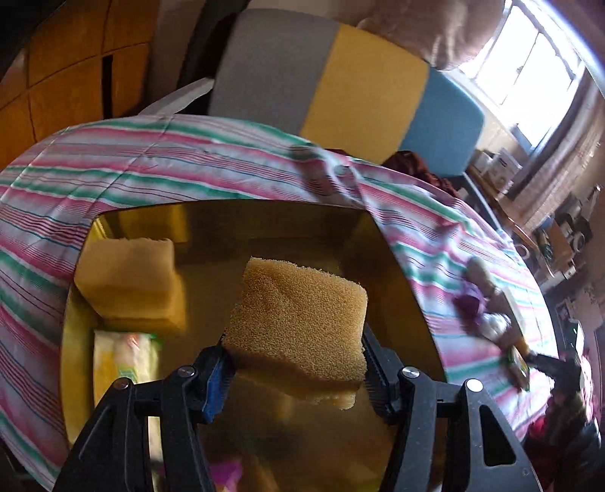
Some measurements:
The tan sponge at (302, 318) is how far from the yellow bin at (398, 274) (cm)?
About 13.9 centimeters.
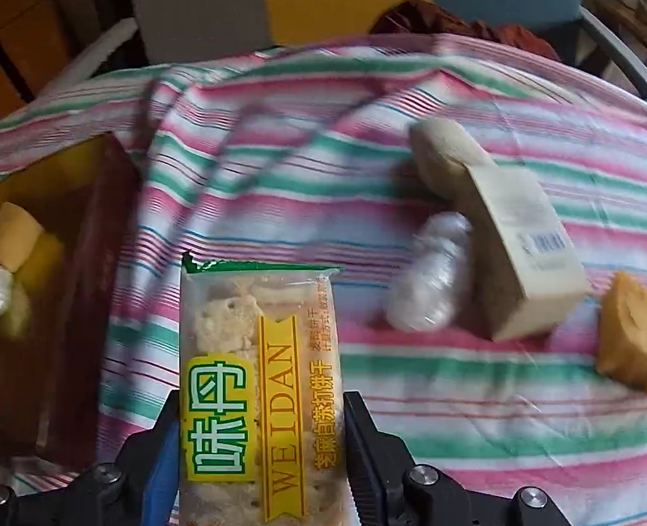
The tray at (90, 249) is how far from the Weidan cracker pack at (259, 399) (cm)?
About 18.4 centimeters.
